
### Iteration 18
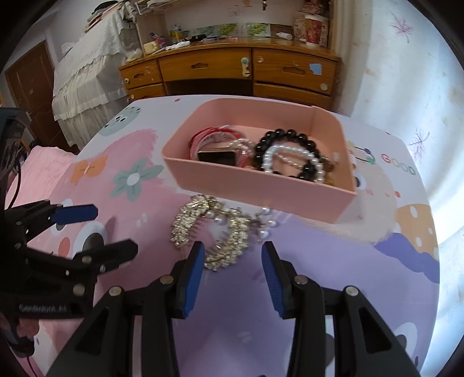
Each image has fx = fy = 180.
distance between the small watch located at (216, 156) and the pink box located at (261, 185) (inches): 2.6
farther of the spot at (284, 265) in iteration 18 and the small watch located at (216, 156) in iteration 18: small watch located at (216, 156) in iteration 18

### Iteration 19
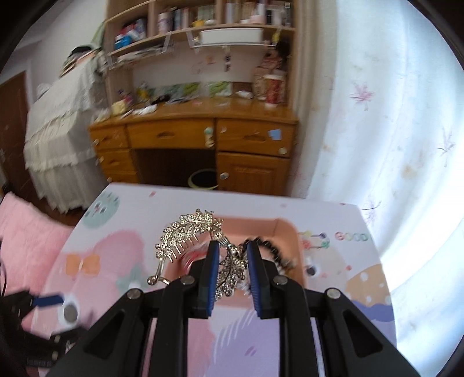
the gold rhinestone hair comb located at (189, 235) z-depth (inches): 5.2
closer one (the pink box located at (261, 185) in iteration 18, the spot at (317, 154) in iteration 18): pink box located at (261, 185) in iteration 18
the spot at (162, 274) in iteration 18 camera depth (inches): 5.4
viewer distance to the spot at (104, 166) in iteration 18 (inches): 9.1
